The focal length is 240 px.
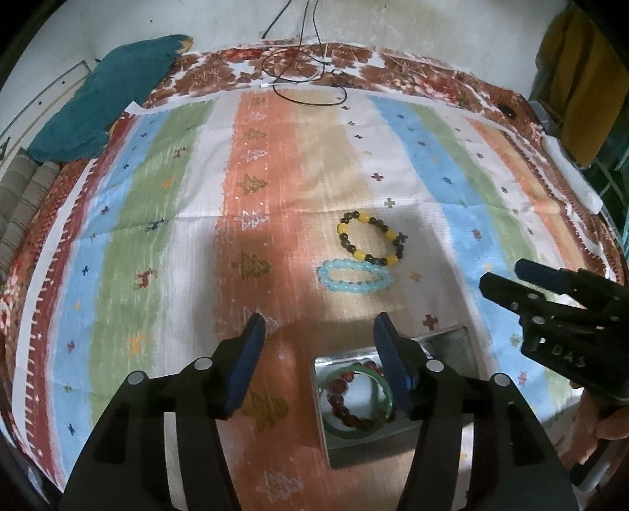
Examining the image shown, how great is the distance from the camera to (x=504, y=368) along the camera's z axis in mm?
219

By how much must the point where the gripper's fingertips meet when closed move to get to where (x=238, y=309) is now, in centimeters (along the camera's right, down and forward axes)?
(-8.1, 1.6, 10.0)

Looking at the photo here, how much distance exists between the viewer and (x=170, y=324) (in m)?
0.21

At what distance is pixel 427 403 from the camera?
0.06 m

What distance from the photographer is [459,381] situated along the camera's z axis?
0.06 metres

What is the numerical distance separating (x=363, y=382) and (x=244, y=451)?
13.3 cm

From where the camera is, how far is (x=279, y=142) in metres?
0.38

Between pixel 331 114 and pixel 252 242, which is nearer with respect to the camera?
pixel 252 242

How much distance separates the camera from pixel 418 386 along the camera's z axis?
6.8 cm

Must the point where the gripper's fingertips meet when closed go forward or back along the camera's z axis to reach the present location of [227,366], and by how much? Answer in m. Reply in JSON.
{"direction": "back", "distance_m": 0.055}

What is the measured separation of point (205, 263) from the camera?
0.25 meters

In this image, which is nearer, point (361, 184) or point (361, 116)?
point (361, 184)

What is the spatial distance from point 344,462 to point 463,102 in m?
1.02

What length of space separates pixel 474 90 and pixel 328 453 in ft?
3.87

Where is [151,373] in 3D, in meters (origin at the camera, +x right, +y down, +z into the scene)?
(-0.173, 0.118, 0.185)

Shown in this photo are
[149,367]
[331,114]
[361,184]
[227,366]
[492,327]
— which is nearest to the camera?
[227,366]

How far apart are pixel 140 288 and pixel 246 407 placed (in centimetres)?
18.4

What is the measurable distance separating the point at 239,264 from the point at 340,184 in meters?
0.18

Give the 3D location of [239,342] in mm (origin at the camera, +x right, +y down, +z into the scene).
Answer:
(-32, 34, 90)

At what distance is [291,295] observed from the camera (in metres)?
0.25

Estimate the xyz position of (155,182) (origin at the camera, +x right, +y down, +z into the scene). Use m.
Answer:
(-0.264, -0.124, 0.314)

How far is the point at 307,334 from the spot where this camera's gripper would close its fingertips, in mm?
109

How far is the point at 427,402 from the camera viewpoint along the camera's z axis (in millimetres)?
60

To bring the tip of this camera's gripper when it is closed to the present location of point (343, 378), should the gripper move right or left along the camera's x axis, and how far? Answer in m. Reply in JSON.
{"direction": "right", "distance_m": 0.024}

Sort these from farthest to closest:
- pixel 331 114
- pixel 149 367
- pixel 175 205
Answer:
pixel 331 114 → pixel 175 205 → pixel 149 367

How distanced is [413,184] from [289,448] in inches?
15.41

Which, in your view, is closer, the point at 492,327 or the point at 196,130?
the point at 492,327
